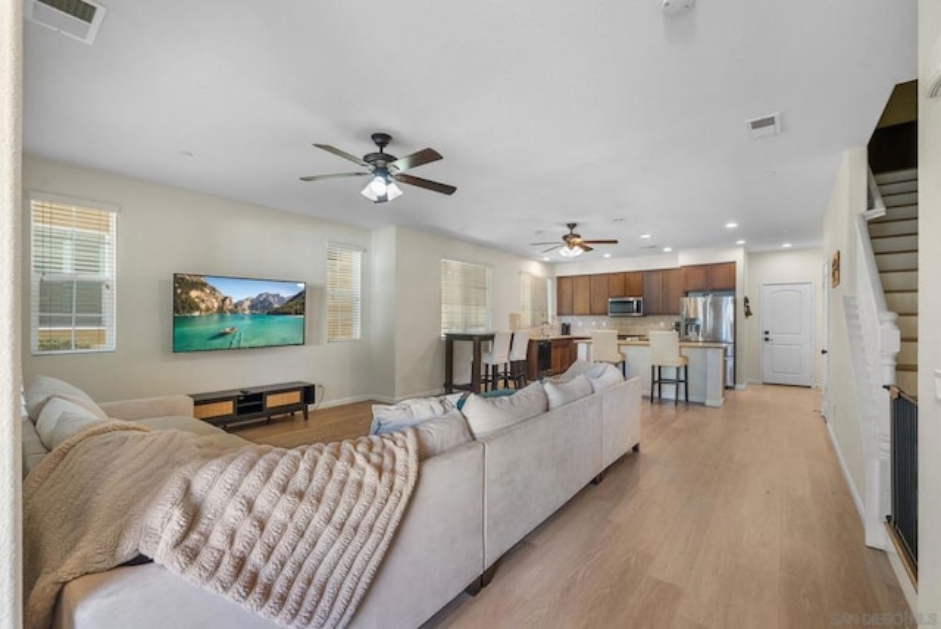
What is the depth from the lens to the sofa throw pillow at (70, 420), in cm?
189.6
